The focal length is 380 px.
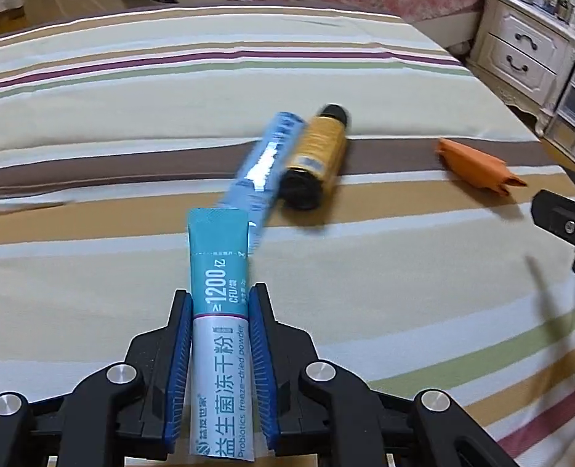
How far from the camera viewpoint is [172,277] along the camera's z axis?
14.8 centimetres

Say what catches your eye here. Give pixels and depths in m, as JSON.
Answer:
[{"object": "orange label", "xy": [316, 158], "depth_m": 0.172}, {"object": "striped cloth", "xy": [29, 287], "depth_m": 0.131}]

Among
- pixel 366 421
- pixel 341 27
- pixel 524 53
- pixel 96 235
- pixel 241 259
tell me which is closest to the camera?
pixel 366 421

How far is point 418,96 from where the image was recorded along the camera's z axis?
27.0 centimetres

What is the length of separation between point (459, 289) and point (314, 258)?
0.235 feet

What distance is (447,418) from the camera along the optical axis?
0.217 ft

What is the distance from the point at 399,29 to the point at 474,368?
1.214 feet

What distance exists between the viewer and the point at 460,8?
1.276m

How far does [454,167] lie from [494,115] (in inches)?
4.48

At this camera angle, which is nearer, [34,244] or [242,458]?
[242,458]

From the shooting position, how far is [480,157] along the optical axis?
0.201 m

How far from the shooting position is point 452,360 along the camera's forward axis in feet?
0.464

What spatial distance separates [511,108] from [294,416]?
209.7cm

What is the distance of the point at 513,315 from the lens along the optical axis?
15.8 centimetres

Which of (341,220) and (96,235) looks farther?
(341,220)

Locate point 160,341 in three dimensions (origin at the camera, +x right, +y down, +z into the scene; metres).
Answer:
(-0.031, 0.028, 0.090)

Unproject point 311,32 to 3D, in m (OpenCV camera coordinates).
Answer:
(0.030, -0.190, 0.326)

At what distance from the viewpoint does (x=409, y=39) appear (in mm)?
354
